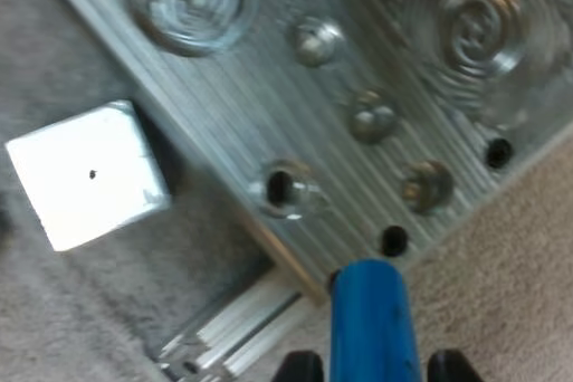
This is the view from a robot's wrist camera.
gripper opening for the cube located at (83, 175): 4.2 cm
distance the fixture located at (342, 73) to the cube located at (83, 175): 9.3 cm
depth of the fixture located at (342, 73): 21.5 cm
